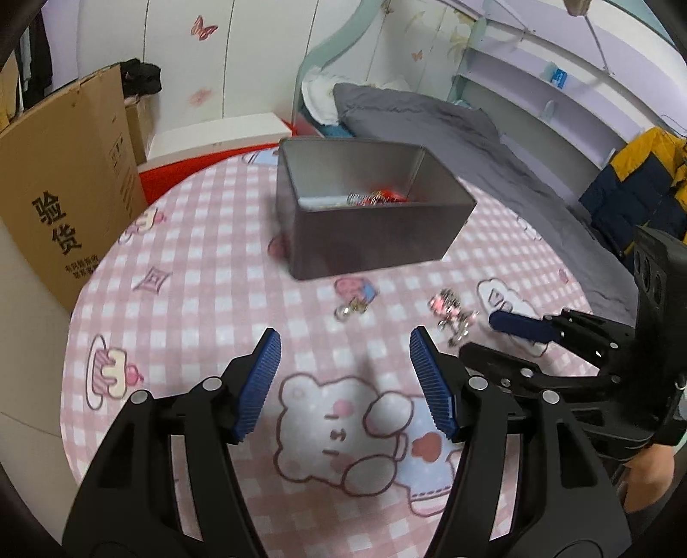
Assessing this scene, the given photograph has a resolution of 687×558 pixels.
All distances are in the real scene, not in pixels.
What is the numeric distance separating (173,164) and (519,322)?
1134 mm

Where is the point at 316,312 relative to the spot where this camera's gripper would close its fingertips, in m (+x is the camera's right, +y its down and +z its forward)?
(-0.019, -0.002, 0.048)

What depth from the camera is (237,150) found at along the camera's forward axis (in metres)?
0.953

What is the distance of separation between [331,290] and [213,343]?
9.1 cm

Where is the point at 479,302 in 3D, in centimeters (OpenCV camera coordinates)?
(11.9, 3.3, 21.3)

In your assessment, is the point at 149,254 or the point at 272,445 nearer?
the point at 272,445

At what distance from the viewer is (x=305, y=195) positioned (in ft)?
0.809

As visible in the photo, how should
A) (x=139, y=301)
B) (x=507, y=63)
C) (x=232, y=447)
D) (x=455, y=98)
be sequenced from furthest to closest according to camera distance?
(x=455, y=98)
(x=507, y=63)
(x=139, y=301)
(x=232, y=447)

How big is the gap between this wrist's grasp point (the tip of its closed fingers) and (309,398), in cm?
4.8

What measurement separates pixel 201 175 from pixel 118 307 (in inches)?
6.63

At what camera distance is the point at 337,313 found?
18.1 centimetres

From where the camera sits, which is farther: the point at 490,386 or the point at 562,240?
the point at 562,240

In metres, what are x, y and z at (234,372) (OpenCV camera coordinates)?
(-0.039, 0.038, 0.082)

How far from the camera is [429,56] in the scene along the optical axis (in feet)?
4.064

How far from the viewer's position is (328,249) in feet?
0.570

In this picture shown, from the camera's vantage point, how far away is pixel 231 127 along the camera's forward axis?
3.304 feet

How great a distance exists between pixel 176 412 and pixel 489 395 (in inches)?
3.84

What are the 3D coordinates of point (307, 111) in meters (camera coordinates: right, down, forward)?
(-0.180, -0.732, 1.113)

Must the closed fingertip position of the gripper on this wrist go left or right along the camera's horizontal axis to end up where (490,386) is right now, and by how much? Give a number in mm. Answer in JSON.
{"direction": "right", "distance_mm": 48}

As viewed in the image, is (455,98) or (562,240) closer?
(562,240)

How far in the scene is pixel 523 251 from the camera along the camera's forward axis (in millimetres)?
281

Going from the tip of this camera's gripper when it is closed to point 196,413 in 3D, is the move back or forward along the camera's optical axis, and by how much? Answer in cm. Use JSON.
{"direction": "back", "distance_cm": 7.3}

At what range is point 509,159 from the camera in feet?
3.495

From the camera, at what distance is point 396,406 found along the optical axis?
0.145 m

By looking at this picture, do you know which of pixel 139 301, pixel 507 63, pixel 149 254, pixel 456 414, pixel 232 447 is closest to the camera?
pixel 456 414

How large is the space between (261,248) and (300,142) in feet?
0.300

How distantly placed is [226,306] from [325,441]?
4.22 inches
